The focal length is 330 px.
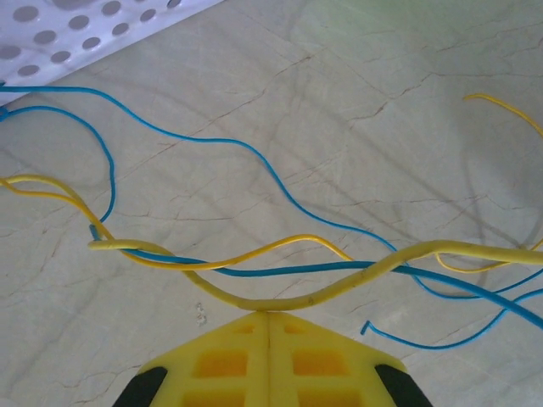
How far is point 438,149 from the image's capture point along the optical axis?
0.21 metres

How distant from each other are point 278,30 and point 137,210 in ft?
0.43

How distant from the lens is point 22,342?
0.16 meters

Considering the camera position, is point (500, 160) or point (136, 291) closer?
point (136, 291)

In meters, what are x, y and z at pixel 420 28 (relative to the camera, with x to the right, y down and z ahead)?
(0.100, -0.115, 0.214)

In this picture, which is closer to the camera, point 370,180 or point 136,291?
point 136,291

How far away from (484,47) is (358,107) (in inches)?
4.12

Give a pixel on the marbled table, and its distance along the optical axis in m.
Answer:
(356,102), 0.201 m

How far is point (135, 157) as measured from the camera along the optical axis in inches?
6.88

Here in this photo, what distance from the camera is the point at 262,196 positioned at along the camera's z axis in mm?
185

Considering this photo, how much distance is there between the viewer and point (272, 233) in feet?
0.61

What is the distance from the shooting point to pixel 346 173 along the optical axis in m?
0.20

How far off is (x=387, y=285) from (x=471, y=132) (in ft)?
0.38

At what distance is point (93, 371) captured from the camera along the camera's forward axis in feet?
0.53

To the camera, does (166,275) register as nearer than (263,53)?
Yes

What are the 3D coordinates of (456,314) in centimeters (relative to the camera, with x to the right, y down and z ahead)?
(11.6, 6.7, 20.1)

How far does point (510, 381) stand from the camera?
0.668 feet

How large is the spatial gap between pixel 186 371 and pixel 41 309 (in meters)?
0.14
